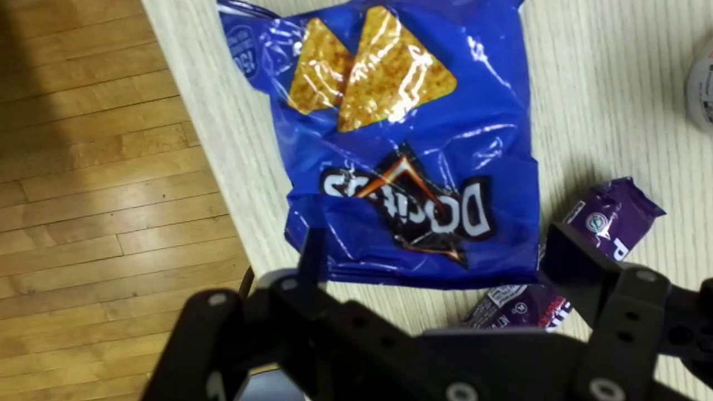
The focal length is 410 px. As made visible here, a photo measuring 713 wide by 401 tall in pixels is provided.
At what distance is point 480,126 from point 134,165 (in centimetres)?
99.8

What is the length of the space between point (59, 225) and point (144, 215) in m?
0.22

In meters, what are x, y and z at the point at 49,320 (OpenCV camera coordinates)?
(-0.840, 0.325, 1.110)

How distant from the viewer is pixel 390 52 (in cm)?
15.2

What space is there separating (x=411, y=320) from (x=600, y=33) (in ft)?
0.57

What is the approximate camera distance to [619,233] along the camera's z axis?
0.655 feet

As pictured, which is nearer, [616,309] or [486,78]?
[616,309]

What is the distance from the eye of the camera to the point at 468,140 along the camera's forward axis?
0.525ft

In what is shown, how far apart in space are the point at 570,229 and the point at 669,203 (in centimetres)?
10.6

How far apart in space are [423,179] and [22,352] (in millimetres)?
1442

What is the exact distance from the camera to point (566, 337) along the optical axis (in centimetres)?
9.6

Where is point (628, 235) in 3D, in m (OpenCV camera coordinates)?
(0.132, 0.017, 0.201)

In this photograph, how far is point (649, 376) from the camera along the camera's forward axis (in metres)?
0.07

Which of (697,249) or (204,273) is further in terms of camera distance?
(204,273)

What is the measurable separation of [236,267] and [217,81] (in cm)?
91.5

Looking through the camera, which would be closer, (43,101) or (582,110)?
(582,110)

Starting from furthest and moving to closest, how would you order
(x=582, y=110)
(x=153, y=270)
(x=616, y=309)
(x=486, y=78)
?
(x=153, y=270) > (x=582, y=110) > (x=486, y=78) > (x=616, y=309)

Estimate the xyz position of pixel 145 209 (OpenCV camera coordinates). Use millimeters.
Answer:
(-524, 21, 1003)

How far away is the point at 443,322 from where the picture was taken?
0.775ft

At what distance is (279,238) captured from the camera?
0.729 feet

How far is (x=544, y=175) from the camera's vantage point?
0.21 metres

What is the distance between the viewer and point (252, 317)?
0.11m

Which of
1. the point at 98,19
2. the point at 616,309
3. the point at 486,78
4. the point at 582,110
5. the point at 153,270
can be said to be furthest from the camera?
the point at 153,270
